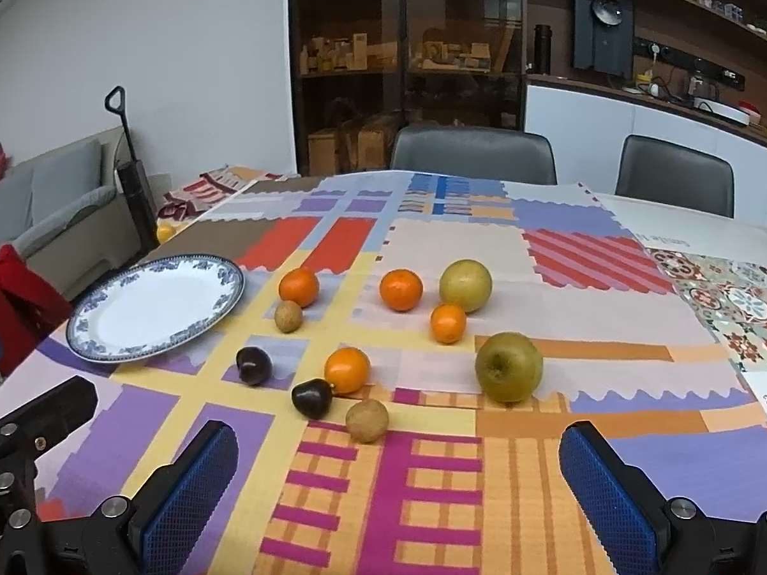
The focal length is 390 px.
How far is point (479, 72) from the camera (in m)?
1.201
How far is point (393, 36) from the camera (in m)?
1.182
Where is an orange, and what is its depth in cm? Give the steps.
Pixel: (401, 289)
Endpoints: (386, 274), (416, 304)
Size in pixels = sqrt((416 - 386)^2 + (304 - 274)^2) = 42 px
Actual size: about 3.9 cm
Depth = focal length * actual size / size in pixels = 390 * 3.9 / 42 = 36.2 cm
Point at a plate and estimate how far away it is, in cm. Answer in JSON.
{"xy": [163, 303], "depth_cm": 38.2}
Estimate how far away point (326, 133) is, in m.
1.435
